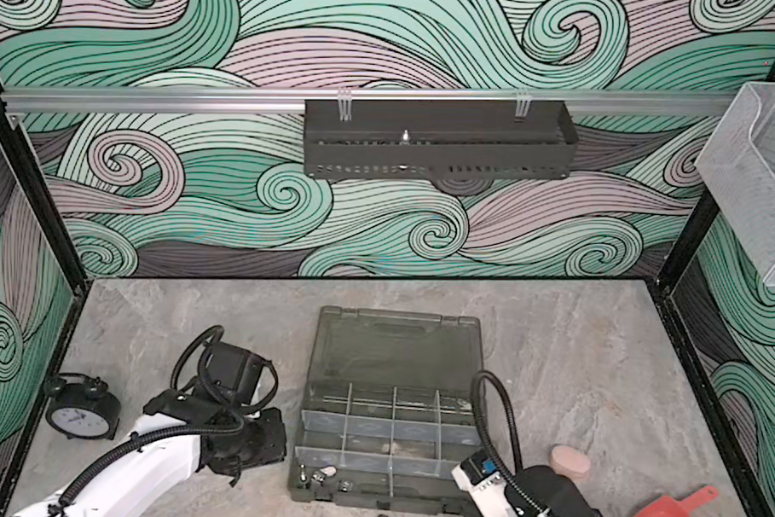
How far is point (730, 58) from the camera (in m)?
0.939
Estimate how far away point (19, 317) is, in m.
1.069
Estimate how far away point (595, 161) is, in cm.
106.6
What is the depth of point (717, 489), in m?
0.947
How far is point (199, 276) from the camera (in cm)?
125.8
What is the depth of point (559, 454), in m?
0.975
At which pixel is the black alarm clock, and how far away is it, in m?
(82, 407), 0.938 m
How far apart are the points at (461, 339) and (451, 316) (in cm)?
5.0
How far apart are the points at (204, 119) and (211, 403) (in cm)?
57.4
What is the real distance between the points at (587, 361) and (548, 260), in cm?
23.6
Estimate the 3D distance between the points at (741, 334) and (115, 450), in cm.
102.0
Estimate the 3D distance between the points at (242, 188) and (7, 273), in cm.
42.0
